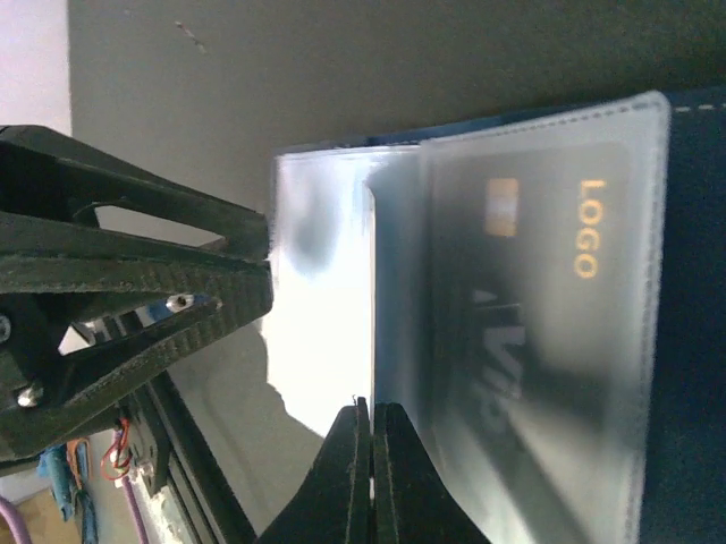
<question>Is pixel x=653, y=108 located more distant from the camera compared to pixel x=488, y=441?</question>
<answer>No.</answer>
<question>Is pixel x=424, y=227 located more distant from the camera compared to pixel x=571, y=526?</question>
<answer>Yes.</answer>
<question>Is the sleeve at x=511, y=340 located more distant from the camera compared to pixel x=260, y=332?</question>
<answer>No.</answer>
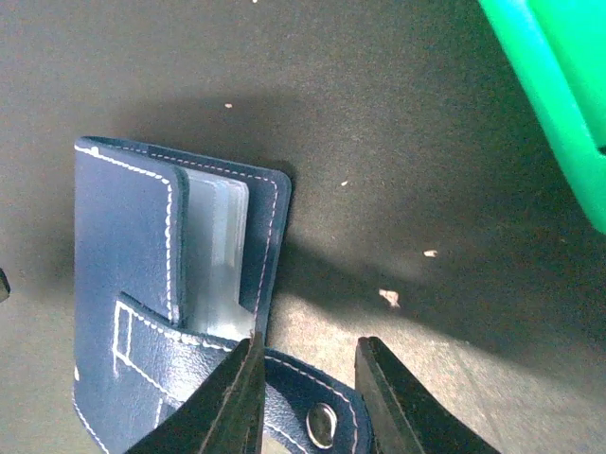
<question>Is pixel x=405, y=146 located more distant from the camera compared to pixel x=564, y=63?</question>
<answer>Yes.</answer>
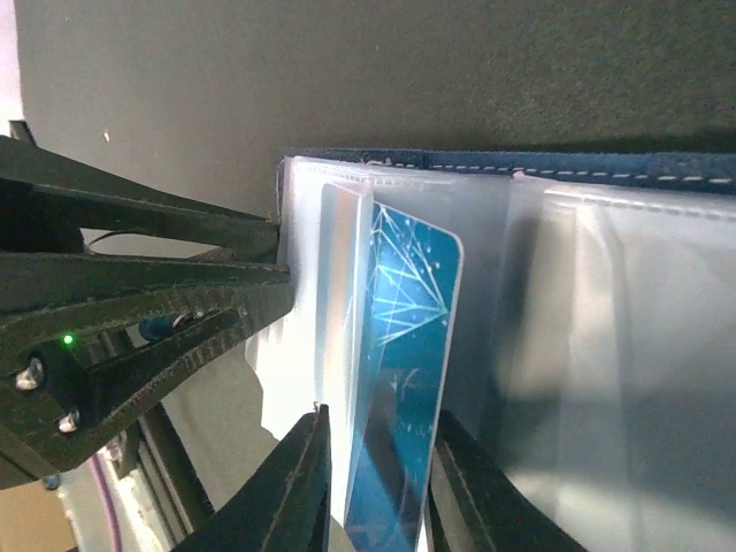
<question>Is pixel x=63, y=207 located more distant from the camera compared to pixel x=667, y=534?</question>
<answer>Yes.</answer>
